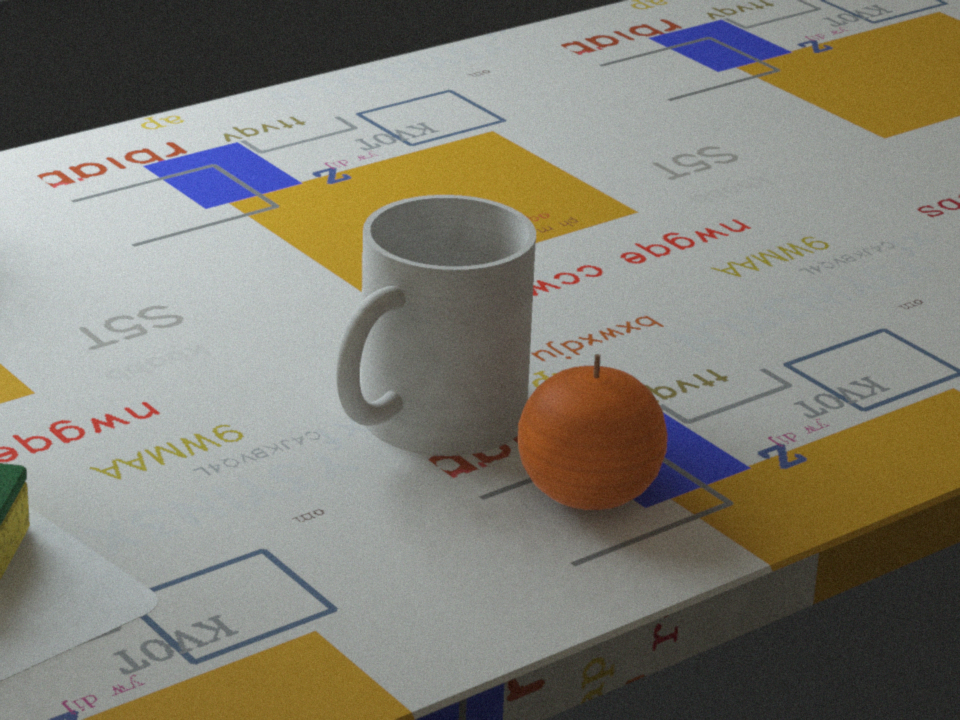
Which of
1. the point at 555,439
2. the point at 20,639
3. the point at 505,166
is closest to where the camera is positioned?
the point at 20,639

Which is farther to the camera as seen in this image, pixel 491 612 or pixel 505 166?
pixel 505 166

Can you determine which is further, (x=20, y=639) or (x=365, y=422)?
(x=365, y=422)

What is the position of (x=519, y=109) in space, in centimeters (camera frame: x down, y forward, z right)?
(-14.1, 145.7, 2.2)

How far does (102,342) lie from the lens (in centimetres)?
119.6

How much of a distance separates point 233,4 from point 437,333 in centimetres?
279.3

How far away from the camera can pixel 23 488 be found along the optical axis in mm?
1038

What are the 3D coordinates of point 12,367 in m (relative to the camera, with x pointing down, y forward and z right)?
(0.003, 1.172, -0.212)

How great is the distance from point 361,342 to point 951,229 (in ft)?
1.316

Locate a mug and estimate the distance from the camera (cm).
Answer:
[441, 325], 108.6 cm

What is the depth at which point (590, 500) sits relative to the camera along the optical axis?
106.0cm

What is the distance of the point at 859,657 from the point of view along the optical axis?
238.4 centimetres

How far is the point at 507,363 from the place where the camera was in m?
1.107

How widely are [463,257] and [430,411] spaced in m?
0.081

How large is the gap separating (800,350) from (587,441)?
20.1 centimetres

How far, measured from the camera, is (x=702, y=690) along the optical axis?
2.330m

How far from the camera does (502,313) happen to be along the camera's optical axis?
1.093 meters

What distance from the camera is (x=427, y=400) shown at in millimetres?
1104
